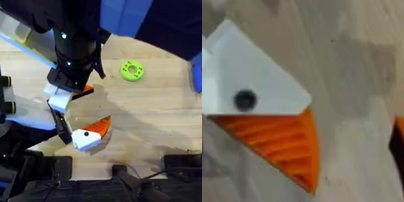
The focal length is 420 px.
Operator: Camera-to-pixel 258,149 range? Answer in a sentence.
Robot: In this image, the depth of pixel 258,149 is roughly 8.4 inches.
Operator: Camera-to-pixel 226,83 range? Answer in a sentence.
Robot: In this image, the depth of pixel 226,83 is roughly 7.5 inches.
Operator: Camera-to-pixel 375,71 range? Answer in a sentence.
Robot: In this image, the depth of pixel 375,71 is roughly 14.6 inches.
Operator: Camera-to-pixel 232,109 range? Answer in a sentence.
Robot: In this image, the depth of pixel 232,109 is roughly 7.7 inches.
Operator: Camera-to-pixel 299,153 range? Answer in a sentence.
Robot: In this image, the depth of pixel 299,153 is roughly 8.6 inches.
